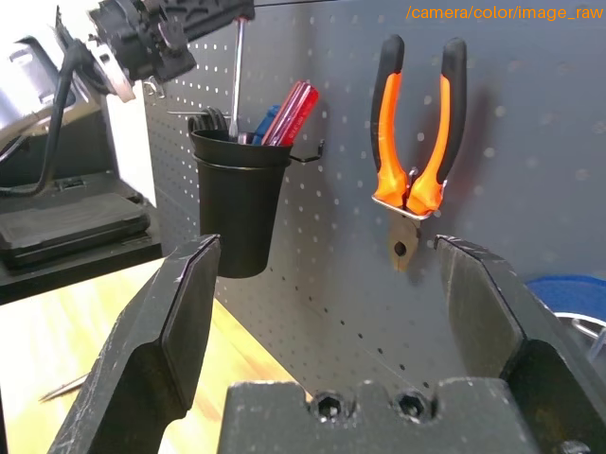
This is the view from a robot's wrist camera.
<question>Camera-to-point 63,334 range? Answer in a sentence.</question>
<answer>Point 63,334 sits about 52.7 cm away.</answer>
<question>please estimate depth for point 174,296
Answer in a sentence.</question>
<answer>I'd say 8.8 cm.</answer>
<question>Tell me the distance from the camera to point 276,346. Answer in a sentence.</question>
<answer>I'd say 48.6 cm.</answer>
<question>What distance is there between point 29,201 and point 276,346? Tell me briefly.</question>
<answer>Around 104.5 cm, point to point.</answer>
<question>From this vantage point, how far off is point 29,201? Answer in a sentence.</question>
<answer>That's 113.0 cm.</answer>
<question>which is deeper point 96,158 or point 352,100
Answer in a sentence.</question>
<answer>That would be point 96,158.</answer>
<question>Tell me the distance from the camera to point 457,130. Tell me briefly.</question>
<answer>Roughly 21.4 cm from the viewpoint.</answer>
